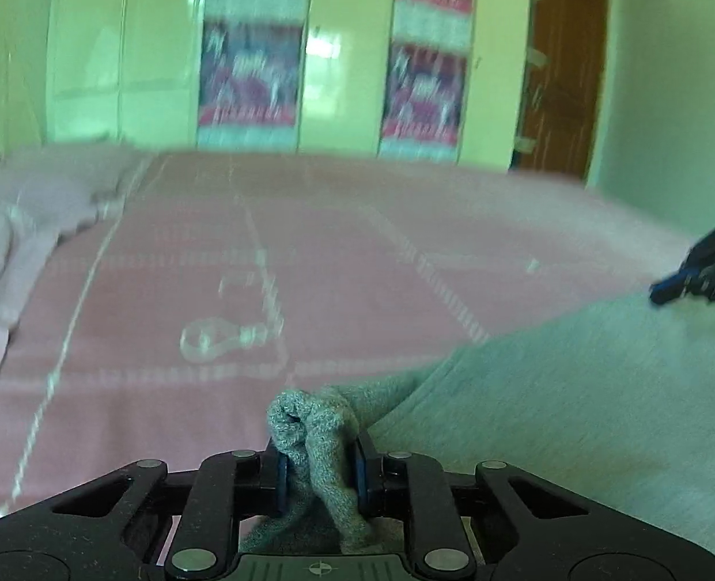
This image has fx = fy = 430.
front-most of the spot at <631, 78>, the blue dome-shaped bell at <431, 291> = Blue dome-shaped bell not visible
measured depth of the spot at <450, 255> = 0.42 m
